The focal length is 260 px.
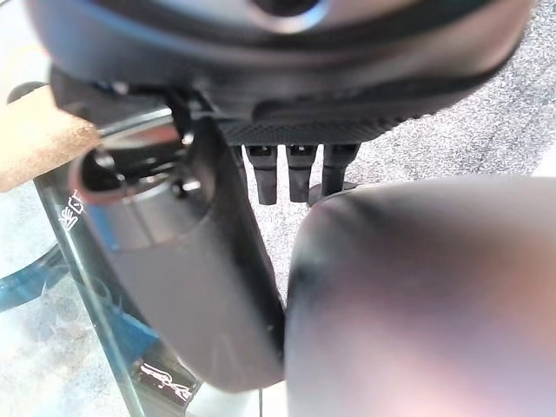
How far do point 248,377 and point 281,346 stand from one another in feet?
0.042

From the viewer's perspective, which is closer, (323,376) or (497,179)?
(323,376)

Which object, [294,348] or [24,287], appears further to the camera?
[24,287]

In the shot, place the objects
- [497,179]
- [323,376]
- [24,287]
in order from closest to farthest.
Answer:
[323,376] → [497,179] → [24,287]

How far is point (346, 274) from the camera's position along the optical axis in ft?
0.226

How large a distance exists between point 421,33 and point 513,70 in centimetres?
74.5

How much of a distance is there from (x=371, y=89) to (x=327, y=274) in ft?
0.153

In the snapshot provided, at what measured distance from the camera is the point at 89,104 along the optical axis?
0.042m

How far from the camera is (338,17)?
0.118 feet

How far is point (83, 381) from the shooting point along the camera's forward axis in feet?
1.554

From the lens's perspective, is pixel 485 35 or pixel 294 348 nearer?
pixel 485 35

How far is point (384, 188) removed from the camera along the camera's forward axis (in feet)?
0.300

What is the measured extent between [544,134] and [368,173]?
367 millimetres

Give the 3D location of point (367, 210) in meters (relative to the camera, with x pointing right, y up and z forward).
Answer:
(0.028, 0.002, 0.081)

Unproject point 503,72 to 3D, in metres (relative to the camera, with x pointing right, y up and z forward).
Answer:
(0.475, 0.301, 0.546)

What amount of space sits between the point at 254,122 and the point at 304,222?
2.41 inches

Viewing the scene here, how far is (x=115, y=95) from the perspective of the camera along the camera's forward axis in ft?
0.138

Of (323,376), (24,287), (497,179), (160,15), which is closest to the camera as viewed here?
(160,15)

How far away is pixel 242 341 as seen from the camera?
65 mm

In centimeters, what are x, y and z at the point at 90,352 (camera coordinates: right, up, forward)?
(-32.3, -23.7, 46.0)

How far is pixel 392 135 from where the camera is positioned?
0.603m

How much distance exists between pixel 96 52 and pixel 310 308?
0.067m

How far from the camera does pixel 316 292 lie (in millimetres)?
71
